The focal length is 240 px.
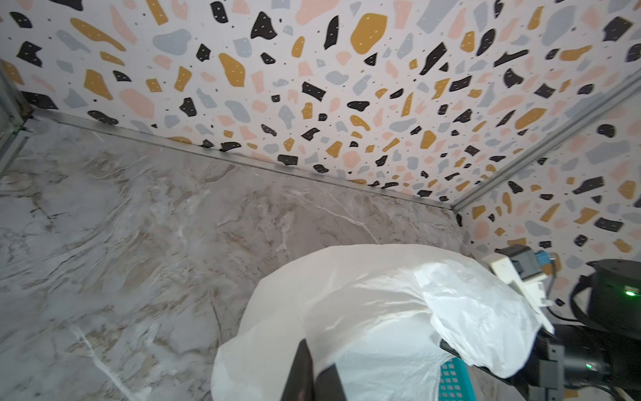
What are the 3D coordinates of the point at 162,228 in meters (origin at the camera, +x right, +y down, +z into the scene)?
(-0.293, 0.049, 0.439)

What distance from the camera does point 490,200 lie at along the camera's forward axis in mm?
835

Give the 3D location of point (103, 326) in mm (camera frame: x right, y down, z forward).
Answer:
(-317, 171, 335)

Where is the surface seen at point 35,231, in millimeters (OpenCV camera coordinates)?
(-440, 45, 362)

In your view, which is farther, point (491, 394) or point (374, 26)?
point (491, 394)

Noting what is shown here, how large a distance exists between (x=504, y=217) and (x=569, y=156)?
0.710ft

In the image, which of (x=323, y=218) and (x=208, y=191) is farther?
(x=323, y=218)

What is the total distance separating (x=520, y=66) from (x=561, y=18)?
7.9 cm

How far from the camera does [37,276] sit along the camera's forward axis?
1.101 feet

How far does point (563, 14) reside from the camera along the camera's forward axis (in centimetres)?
46.3

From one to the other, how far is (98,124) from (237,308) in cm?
46.1

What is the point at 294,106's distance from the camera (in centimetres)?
54.5

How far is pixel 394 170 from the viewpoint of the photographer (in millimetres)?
747

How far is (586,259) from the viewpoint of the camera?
1.988 ft

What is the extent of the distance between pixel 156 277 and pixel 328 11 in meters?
0.502

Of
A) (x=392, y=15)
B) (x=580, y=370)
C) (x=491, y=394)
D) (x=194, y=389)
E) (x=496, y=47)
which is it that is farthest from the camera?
(x=491, y=394)

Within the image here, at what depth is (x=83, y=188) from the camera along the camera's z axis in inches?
16.58

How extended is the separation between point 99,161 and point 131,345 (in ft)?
1.070

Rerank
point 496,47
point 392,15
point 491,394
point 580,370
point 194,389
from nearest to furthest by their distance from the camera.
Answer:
point 580,370 < point 194,389 < point 392,15 < point 496,47 < point 491,394

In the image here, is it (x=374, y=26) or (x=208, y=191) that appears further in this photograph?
(x=208, y=191)

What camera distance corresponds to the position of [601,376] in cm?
24.5

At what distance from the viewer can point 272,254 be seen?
503mm

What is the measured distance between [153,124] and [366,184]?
581mm
